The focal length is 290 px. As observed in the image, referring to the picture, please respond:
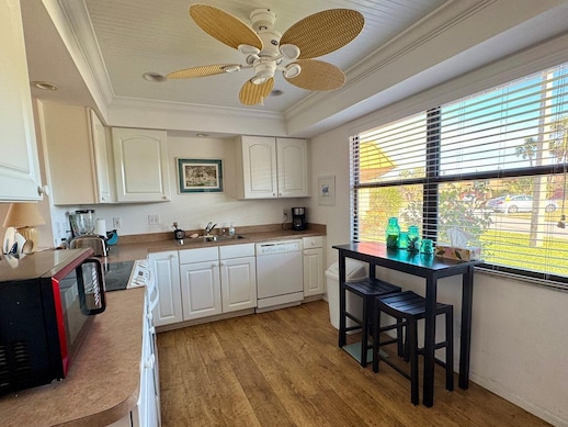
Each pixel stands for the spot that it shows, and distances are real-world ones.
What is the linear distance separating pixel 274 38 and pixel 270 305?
2603 mm

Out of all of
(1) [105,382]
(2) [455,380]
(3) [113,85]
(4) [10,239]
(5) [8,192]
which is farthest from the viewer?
(3) [113,85]

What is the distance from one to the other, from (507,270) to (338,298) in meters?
1.30

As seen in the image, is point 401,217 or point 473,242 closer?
point 473,242

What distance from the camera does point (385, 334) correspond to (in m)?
2.67

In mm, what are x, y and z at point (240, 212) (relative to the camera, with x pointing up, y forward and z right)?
(2, 3718, -566)

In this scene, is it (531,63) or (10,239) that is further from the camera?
(531,63)

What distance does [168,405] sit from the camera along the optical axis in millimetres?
1771

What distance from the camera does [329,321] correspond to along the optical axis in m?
2.99

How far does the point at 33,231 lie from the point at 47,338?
1.42 meters

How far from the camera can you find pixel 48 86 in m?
1.89

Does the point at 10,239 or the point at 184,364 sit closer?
the point at 10,239

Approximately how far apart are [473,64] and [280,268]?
2411 mm

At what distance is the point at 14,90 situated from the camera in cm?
95

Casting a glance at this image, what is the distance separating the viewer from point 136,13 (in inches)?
62.3

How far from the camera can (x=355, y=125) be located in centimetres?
302

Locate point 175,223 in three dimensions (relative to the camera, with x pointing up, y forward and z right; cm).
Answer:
(-13, 335, -127)

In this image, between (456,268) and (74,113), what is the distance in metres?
2.95

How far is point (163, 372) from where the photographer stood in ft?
6.96

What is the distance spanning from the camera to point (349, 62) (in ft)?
7.42

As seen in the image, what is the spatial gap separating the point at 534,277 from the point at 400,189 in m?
1.14

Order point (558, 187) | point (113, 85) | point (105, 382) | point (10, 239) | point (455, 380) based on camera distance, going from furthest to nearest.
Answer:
point (113, 85)
point (455, 380)
point (558, 187)
point (10, 239)
point (105, 382)

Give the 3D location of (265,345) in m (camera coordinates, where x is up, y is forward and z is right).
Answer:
(-1.18, 2.52, -0.17)
